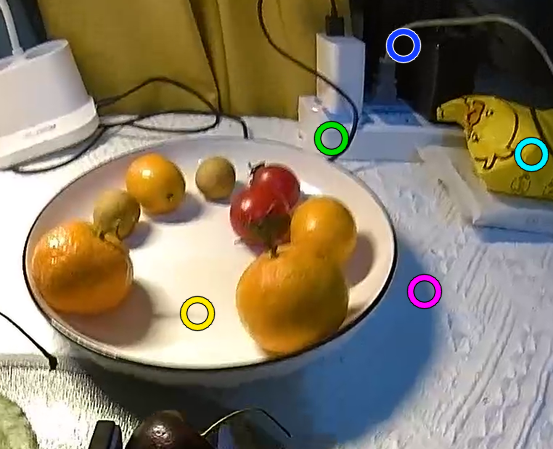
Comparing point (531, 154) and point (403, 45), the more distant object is point (403, 45).
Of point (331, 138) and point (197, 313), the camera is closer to point (197, 313).
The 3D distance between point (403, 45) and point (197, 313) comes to 0.265 meters.
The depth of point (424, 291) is 0.212 meters.
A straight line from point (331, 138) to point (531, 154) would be 0.136 meters long.
